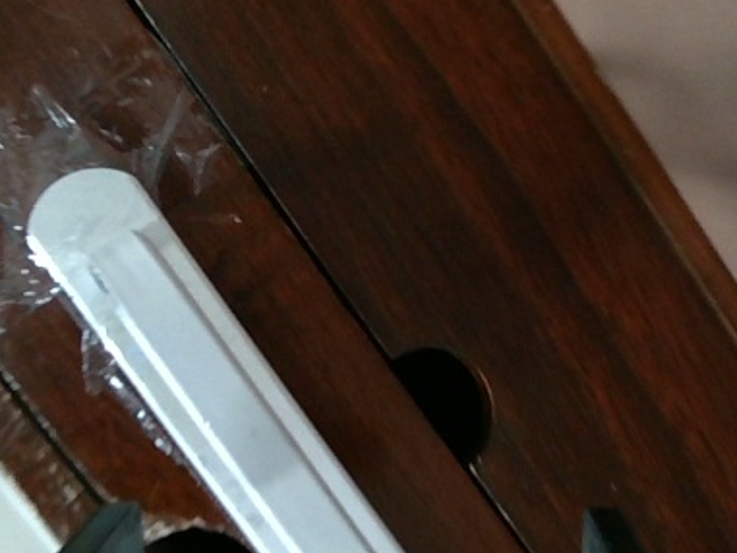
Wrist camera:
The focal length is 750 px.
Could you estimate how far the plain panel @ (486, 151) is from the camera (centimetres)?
24.5 cm
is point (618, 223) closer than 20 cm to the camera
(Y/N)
N
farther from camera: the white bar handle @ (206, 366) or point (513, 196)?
point (513, 196)
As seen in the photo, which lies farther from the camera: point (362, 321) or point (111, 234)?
point (362, 321)
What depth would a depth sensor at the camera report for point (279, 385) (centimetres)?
20.1 cm
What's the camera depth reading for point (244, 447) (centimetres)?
19.3 cm
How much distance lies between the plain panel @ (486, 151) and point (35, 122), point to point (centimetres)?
13.4 cm
